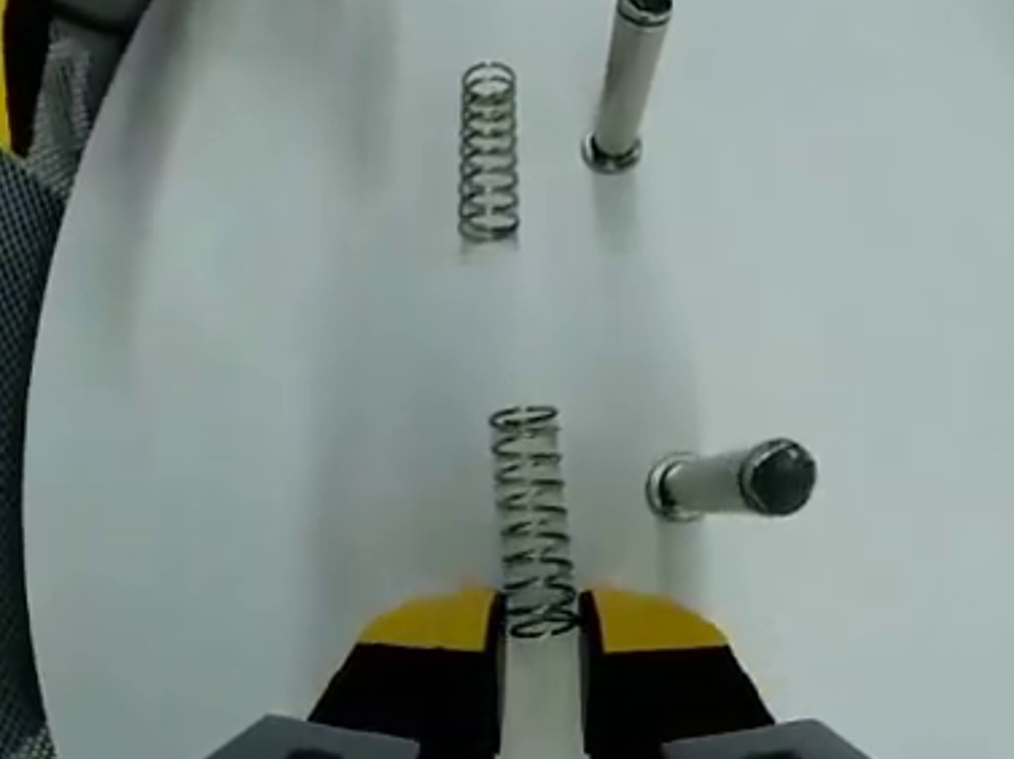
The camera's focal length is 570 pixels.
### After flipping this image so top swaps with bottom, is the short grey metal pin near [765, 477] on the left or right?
right

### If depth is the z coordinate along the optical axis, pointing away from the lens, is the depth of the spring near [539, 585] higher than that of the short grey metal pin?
yes

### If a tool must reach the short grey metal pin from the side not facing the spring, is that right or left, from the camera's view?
right

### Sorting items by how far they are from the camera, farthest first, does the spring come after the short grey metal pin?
no

